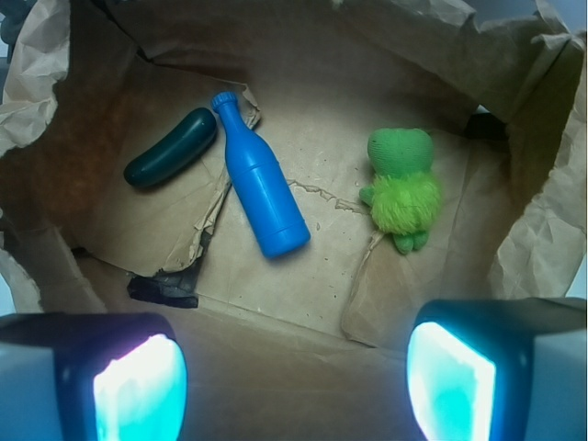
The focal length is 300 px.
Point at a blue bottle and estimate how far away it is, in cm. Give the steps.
Location: (260, 184)
Edges: (220, 94), (290, 251)
Size in pixels = √((290 - 220)² + (251 - 94)²) = 172 px
Real size ≈ 10.9 cm
Distance from the camera = focal length · real size / size in pixels = 300 · 10.9 / 172 = 19.0 cm
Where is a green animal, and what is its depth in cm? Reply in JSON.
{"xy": [405, 199], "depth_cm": 16.9}
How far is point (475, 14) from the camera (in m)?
0.112
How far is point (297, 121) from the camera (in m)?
0.217
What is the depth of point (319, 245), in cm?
20.8
